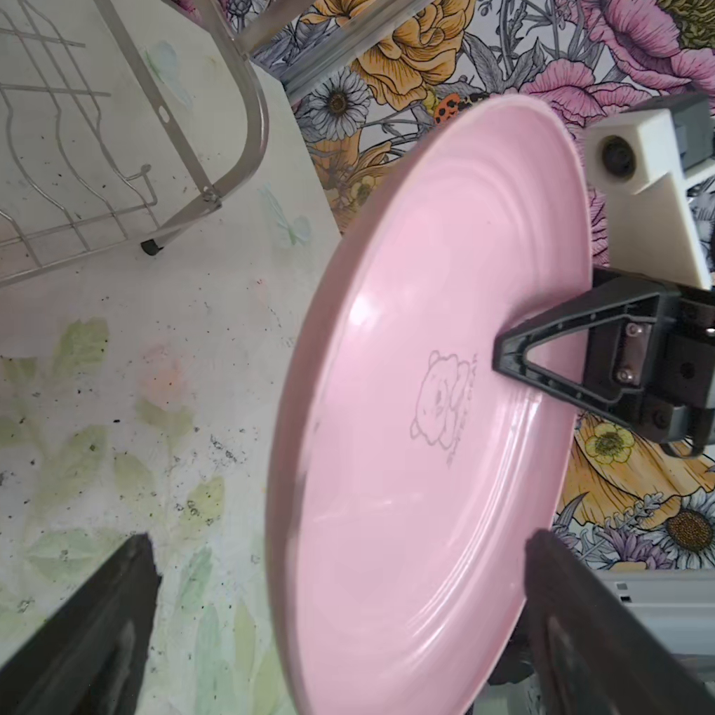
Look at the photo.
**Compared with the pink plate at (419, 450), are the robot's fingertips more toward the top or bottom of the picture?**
The robot's fingertips are nearer the bottom of the picture than the pink plate at (419, 450).

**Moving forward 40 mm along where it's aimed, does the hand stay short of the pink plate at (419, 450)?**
Yes.

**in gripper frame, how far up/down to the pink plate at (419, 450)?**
Move the gripper 33 mm down.

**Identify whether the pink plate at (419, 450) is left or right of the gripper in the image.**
I'd say right.

